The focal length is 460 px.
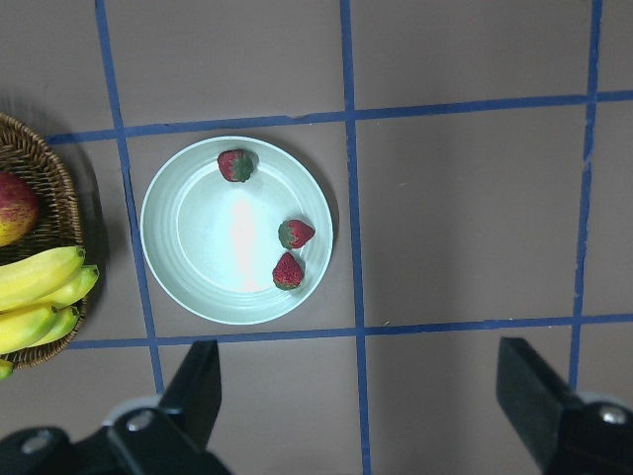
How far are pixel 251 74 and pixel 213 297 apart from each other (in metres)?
0.235

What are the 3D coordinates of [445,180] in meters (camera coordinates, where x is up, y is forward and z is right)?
(0.057, 0.477, 0.125)

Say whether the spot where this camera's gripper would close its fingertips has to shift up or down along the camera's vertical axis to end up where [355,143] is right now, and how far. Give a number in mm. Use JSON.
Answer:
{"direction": "up", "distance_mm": 132}

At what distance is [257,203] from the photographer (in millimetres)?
482

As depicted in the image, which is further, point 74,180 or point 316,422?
point 316,422

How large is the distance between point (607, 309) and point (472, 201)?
0.644 ft

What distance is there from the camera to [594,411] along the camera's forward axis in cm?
10.1

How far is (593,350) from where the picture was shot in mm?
516

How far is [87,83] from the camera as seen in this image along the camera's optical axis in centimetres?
46.7

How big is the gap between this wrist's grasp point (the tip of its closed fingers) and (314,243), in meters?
0.326

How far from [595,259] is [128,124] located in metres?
0.511

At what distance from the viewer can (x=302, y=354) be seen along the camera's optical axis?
52.9 cm

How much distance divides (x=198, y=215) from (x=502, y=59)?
34.2 centimetres

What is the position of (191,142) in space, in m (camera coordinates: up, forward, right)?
(0.097, 0.477, -0.137)

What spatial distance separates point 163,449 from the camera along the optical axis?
0.087 meters

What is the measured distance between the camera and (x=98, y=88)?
1.534ft

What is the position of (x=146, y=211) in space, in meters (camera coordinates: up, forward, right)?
(0.025, 0.472, -0.181)

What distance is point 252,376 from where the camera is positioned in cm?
53.7

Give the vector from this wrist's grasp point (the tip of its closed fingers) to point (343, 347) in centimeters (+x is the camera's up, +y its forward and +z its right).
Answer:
(-8.8, 36.6, 1.0)

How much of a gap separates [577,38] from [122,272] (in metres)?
0.525

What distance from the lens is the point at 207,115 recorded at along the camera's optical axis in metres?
0.470

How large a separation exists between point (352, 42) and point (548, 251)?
29.7 cm

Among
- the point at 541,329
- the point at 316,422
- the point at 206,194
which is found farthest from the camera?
the point at 316,422

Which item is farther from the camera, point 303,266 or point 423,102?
point 303,266

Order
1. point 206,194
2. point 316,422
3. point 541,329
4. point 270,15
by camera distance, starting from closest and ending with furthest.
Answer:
point 270,15, point 206,194, point 541,329, point 316,422

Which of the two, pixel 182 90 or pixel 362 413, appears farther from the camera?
pixel 362 413

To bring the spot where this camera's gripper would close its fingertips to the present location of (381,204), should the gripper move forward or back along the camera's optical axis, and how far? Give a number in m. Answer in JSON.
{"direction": "forward", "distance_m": 0.326}
